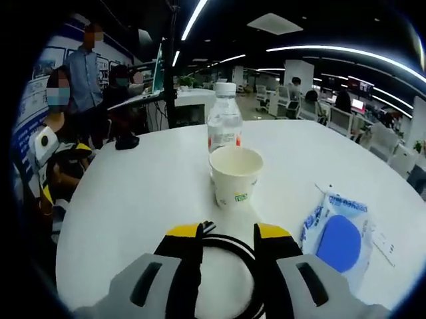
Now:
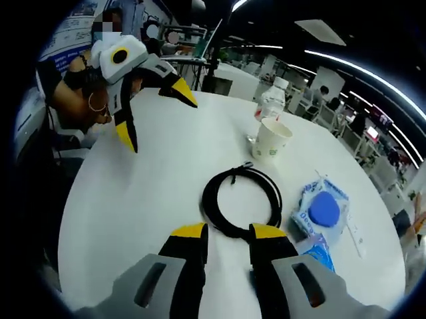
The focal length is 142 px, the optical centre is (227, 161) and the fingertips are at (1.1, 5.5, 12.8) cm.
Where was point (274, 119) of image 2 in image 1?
[233, 146]
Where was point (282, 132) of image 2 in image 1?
[247, 166]
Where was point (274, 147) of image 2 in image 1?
[239, 192]
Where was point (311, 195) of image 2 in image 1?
[317, 230]
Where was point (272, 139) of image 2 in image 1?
[233, 182]
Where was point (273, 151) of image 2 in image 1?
[241, 196]
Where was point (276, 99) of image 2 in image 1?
[224, 114]
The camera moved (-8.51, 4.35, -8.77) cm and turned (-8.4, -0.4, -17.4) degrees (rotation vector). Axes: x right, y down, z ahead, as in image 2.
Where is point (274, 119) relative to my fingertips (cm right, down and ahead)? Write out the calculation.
Same point in image 1: (233, 146)
Lens distortion: too large to triangulate
Depth ≈ 29.9 cm
Right of the camera ≈ 10.6 cm
Down from the camera ≈ -9.5 cm
Offset = (right, down, depth) - fingertips = (10.6, -9.5, 29.9) - (1.1, 5.5, 12.8) = (9.5, -15.0, 17.1) cm
If I closed now, would that point be between the fingertips? no
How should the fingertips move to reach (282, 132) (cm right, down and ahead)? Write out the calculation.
Same point in image 1: (247, 166)
Lens distortion: too large to triangulate
Depth ≈ 29.3 cm
Right of the camera ≈ 12.2 cm
Down from the camera ≈ -6.5 cm
Offset = (right, down, depth) - fingertips = (12.2, -6.5, 29.3) - (1.1, 5.5, 12.8) = (11.1, -12.0, 16.5) cm
If I closed now, would that point be between the fingertips? no
